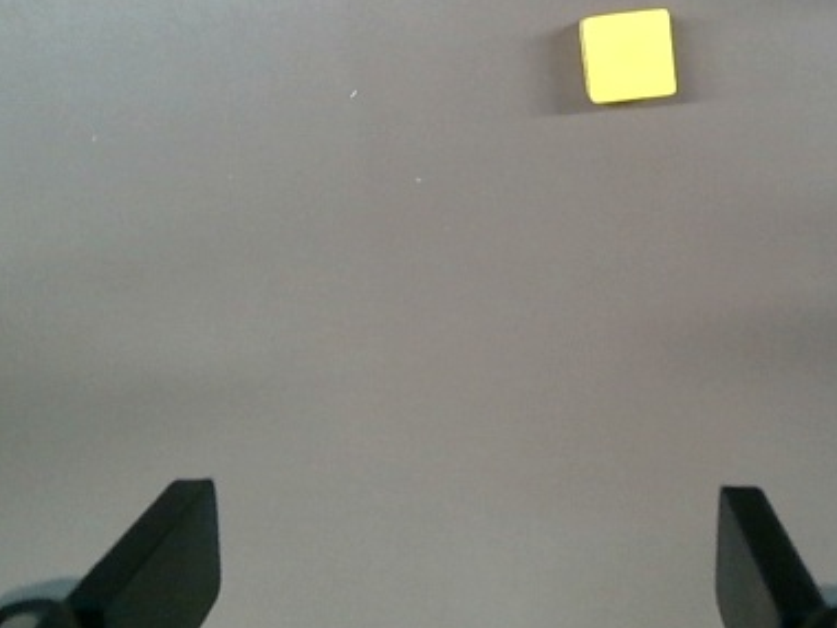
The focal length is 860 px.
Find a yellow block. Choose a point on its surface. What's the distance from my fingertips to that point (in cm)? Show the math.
Where the fingertips would meet: pixel (475, 507), depth ~ 16.4 cm
Yellow block: pixel (626, 49), depth ~ 48.5 cm
Ahead = object depth - fingertip depth = 48.5 - 16.4 = 32.1 cm
Right of the fingertips ~ 6.5 cm
Down from the fingertips ~ -14.4 cm
Distance = sqrt(ahead**2 + right**2 + down**2) = sqrt(32.1**2 + 6.5**2 + (-14.4)**2) = 35.8 cm
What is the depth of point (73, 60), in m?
0.545
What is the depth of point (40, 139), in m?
0.555
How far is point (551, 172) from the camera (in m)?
0.552
